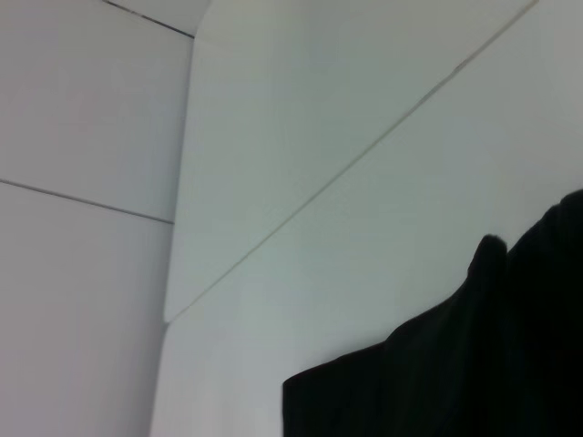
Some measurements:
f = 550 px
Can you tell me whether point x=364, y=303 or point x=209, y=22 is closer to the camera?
point x=364, y=303
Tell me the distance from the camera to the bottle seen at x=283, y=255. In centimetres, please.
not in view
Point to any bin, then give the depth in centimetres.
bin not visible
